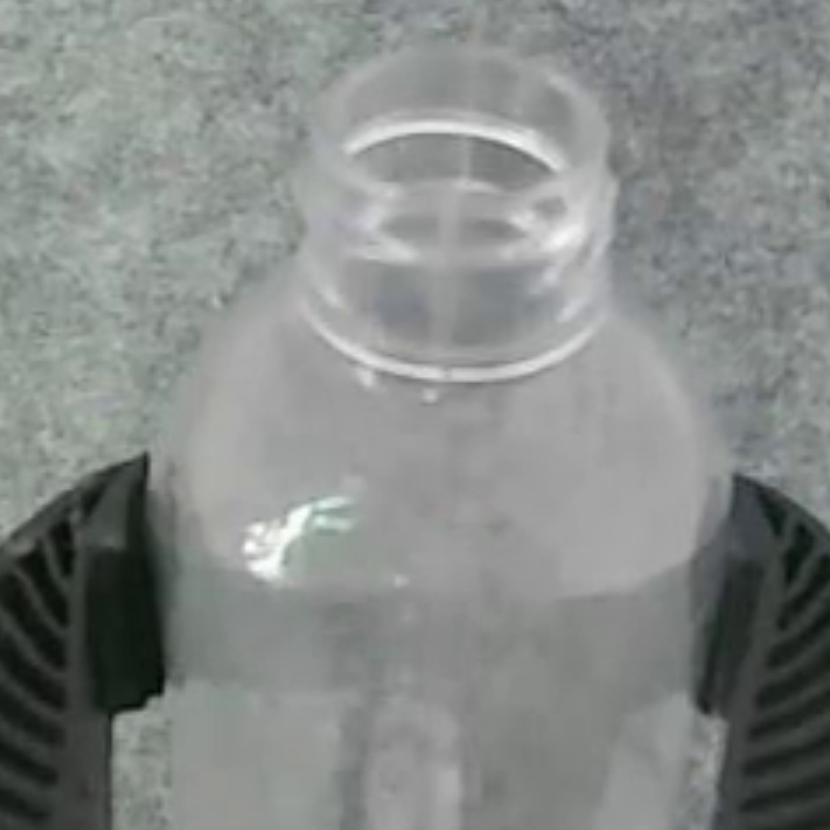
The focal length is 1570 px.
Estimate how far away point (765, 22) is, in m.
0.296
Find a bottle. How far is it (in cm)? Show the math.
Location: (443, 467)
Endpoints: (166, 576), (709, 576)
Size in pixels = 709 - 166 = 543 px
True size ≈ 4.3 cm
Distance = focal length × true size / size in pixels = 1570 × 4.3 / 543 = 12.4 cm
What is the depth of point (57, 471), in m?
0.264
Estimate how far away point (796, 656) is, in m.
0.112
